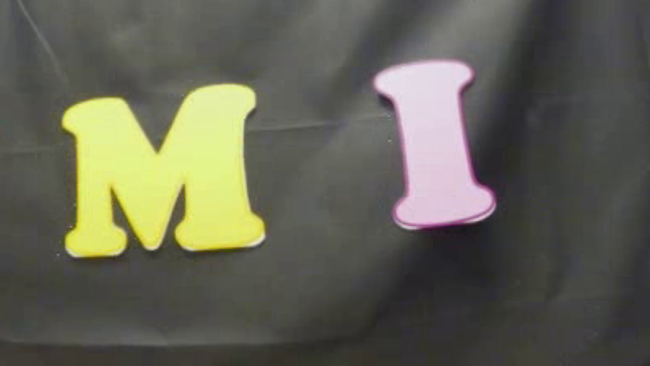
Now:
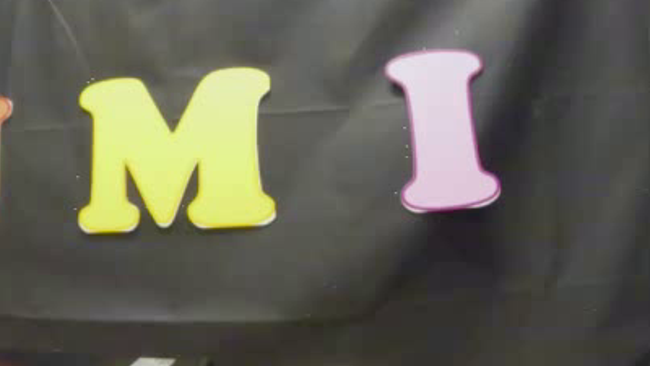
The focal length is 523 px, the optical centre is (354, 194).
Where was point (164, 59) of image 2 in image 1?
[147, 77]
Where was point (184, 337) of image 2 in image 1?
[175, 361]
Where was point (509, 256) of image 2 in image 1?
[507, 269]
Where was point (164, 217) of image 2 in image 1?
[152, 239]
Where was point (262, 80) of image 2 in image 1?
[247, 96]
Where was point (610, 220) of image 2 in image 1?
[610, 230]
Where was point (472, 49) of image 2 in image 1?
[462, 58]
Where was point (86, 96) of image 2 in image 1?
[69, 117]
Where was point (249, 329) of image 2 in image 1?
[242, 352]
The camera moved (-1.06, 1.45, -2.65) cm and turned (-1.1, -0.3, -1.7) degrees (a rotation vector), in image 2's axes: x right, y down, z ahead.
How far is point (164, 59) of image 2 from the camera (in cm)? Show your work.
In image 1: (147, 77)
Lens distortion: too large to triangulate
Depth: about 85.1 cm
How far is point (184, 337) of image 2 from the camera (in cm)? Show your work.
In image 1: (175, 361)
Lens distortion: too large to triangulate
Depth: about 83.7 cm
